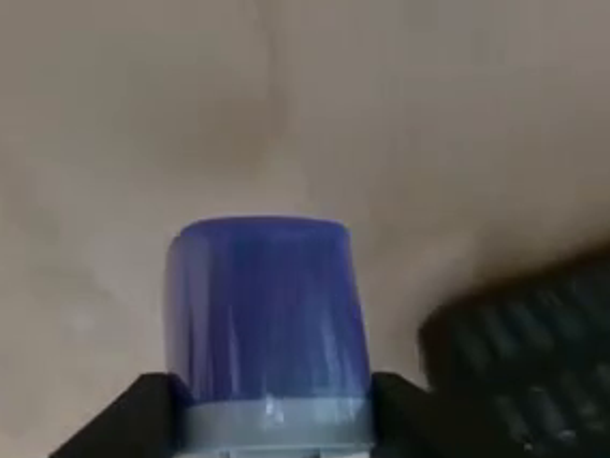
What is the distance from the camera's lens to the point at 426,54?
0.134 meters

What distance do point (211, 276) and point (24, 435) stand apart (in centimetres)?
12.6

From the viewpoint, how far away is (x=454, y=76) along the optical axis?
0.456 feet

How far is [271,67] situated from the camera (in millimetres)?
126

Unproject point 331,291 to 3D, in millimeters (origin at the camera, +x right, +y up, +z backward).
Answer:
(4, -9, -105)

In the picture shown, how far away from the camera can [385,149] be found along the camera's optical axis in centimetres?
14.8

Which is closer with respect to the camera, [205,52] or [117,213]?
[205,52]

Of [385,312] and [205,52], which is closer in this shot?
[205,52]

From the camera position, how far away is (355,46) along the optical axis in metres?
0.128

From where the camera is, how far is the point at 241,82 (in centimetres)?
12.6

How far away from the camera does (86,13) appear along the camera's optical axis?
0.354ft

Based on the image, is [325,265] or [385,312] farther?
[385,312]

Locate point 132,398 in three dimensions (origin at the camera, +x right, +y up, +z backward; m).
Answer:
(-0.023, -0.023, -0.090)

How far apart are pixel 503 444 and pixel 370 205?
0.084 metres

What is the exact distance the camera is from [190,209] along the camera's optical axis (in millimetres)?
145

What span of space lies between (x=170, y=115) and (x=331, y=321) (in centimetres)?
5.1

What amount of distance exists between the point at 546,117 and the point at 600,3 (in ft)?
0.083

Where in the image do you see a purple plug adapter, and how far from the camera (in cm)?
[260,332], 9.9 cm
